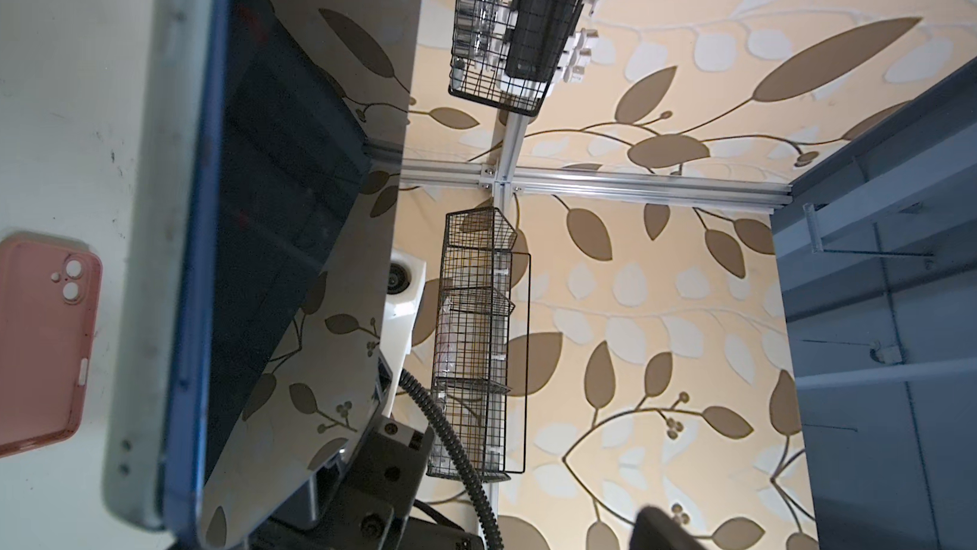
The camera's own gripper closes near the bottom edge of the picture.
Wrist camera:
In this wrist-cam shot, is the pink phone case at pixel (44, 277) on the left or the right side of the fingers? Use a full sentence. Answer: The pink phone case is positioned to the gripper's left.
What's the forward offset of the pink phone case from the fingertips along the tool axis, in centimeters? Use a full sentence. Answer: The gripper's remaining advance to be level with the pink phone case is 22.9 cm.
